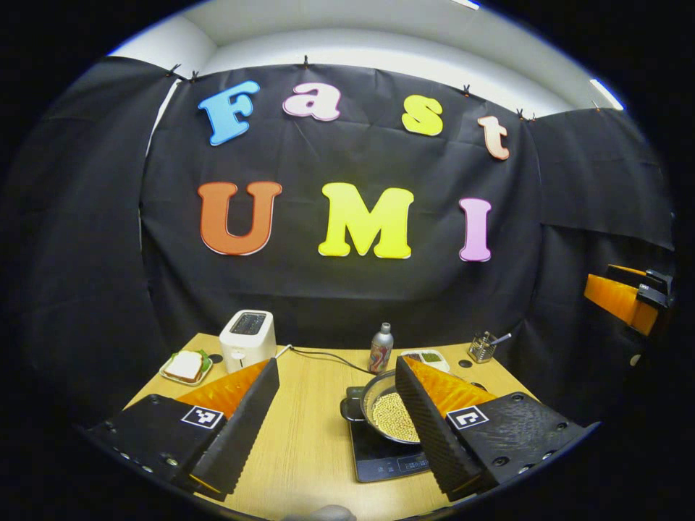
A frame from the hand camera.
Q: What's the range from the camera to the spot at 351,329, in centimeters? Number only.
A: 80.5
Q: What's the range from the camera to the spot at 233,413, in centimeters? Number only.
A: 6.7
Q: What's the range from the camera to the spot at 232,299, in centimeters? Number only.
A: 74.4
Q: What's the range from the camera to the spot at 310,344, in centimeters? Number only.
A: 80.1
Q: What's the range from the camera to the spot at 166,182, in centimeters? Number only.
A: 61.9
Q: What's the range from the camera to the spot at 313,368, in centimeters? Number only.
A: 57.5
